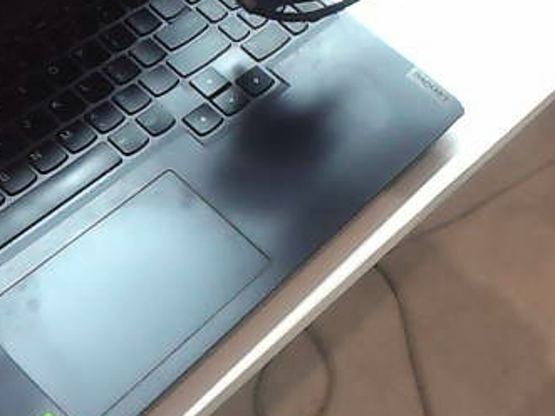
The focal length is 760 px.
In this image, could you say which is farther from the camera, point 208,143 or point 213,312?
point 208,143

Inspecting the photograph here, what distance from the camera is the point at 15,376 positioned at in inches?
13.44

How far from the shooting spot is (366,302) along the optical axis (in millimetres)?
1241

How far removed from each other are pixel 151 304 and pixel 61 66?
151 millimetres

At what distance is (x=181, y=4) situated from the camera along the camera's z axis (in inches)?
18.28

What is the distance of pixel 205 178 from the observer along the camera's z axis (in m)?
0.406

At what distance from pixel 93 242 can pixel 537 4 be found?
35.4 centimetres

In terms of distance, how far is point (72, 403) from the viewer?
337 mm

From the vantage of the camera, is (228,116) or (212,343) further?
(228,116)

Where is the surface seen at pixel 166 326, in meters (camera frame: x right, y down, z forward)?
(-0.053, 0.056, 0.361)

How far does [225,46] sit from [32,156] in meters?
0.129

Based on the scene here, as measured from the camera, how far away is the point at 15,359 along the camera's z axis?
345 millimetres

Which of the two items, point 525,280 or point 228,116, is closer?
point 228,116

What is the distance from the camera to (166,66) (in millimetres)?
440

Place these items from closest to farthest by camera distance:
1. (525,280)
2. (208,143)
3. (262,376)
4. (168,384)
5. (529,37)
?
(168,384) → (208,143) → (529,37) → (262,376) → (525,280)

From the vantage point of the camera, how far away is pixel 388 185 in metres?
0.425

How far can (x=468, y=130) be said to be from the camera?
0.470 metres

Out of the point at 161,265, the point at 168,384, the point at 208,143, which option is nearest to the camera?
the point at 168,384

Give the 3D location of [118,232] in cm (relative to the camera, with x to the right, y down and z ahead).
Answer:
(-7.9, 1.2, 38.3)

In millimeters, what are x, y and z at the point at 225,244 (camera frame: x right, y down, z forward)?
(-26, 18, 388)

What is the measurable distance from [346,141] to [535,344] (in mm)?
941

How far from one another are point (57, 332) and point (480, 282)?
1041mm

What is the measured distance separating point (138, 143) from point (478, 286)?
3.227ft
